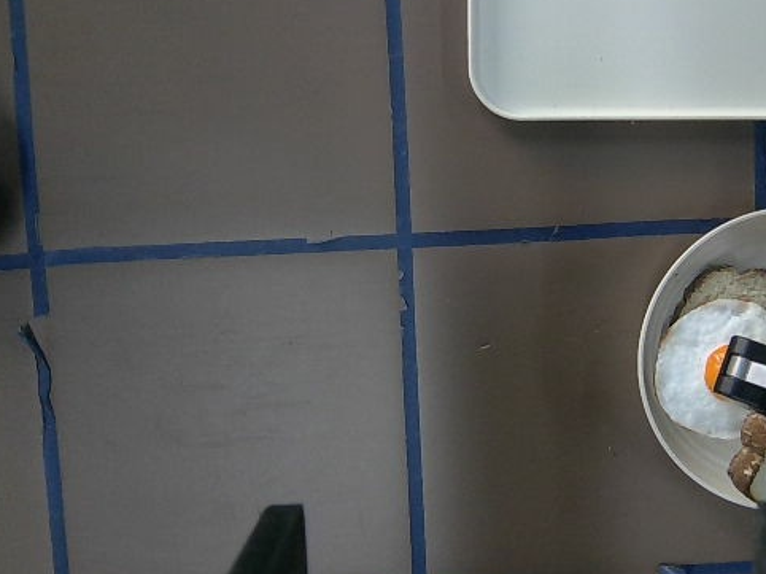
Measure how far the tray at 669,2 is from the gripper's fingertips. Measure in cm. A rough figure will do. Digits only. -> 41
